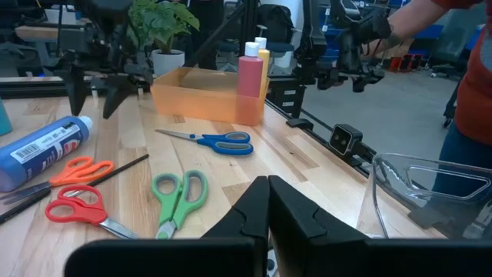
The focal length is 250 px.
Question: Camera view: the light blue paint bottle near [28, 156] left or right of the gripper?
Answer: Left

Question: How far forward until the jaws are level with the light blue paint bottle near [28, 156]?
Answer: ~19.1 cm

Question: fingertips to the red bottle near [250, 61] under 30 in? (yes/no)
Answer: Yes

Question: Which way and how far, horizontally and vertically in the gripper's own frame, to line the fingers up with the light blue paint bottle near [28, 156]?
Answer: Left: 29.1 cm / down: 7.0 cm

